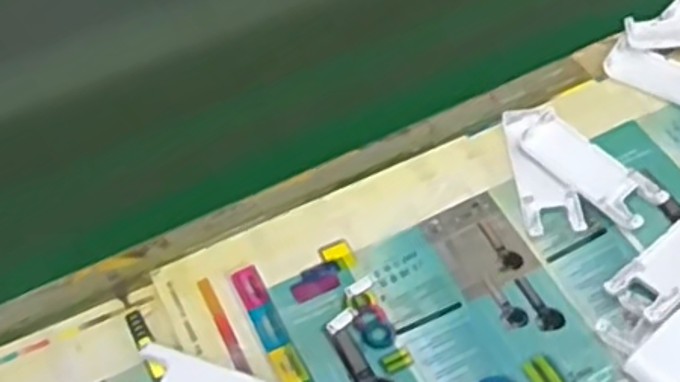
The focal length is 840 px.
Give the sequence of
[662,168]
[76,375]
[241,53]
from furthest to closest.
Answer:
[241,53] > [662,168] > [76,375]

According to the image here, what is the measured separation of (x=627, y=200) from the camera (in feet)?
1.880

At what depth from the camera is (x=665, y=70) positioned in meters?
0.649

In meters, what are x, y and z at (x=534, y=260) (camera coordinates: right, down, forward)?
(0.131, 0.047, 0.565)

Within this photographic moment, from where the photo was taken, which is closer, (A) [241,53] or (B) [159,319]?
(B) [159,319]

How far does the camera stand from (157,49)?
73.3 cm

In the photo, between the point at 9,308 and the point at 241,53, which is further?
the point at 241,53

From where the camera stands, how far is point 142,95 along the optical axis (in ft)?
2.300

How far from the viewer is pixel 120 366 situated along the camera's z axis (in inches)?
21.18

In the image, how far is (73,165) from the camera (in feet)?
2.174

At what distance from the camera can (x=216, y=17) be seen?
751 mm

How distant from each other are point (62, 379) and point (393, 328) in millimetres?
210

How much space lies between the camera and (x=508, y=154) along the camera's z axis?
61.4 cm

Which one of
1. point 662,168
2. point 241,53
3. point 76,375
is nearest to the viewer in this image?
point 76,375

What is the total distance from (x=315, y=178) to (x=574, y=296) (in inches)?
7.97

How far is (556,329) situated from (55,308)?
0.328m

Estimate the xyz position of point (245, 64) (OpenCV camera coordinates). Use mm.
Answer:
(-79, -107, 715)

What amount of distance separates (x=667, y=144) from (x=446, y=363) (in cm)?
24.2

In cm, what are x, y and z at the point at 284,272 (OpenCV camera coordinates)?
(-3.7, 5.5, 56.8)

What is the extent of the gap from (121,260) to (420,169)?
0.221 meters

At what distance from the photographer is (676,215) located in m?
0.566

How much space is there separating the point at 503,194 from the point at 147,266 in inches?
9.99

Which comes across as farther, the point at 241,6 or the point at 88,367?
the point at 241,6
